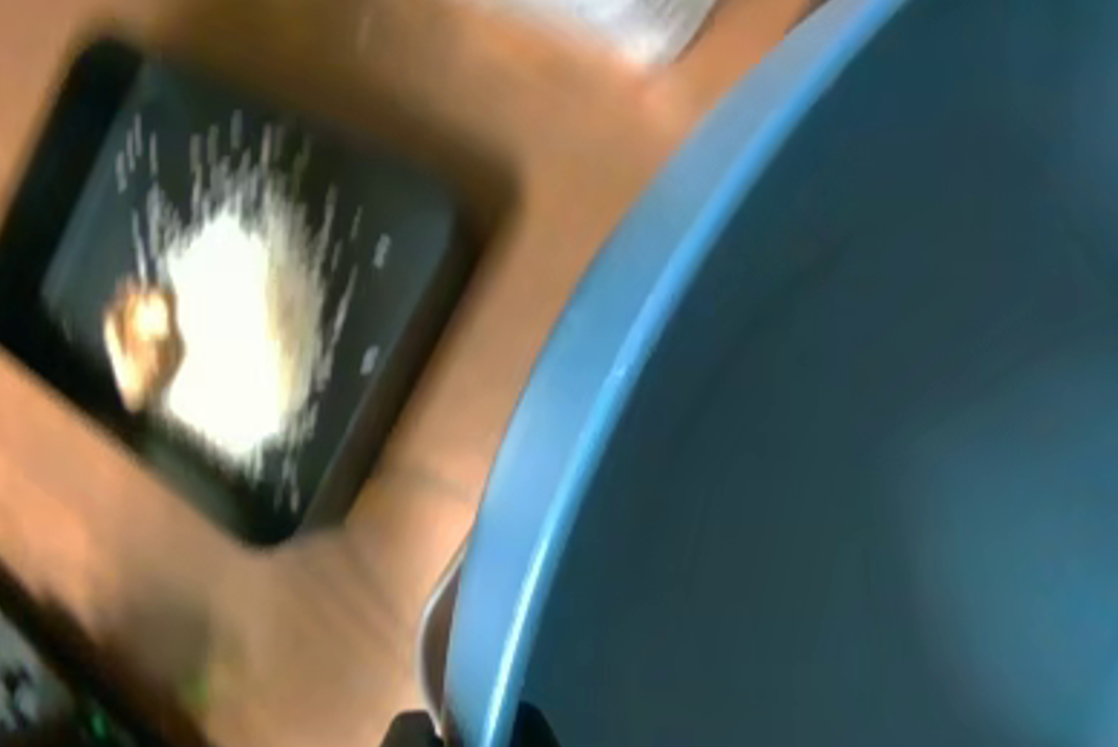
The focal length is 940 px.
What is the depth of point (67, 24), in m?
0.56
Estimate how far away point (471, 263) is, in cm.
42.8
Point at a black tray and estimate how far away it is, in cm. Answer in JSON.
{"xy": [142, 108], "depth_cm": 52.1}
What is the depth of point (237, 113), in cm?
49.2
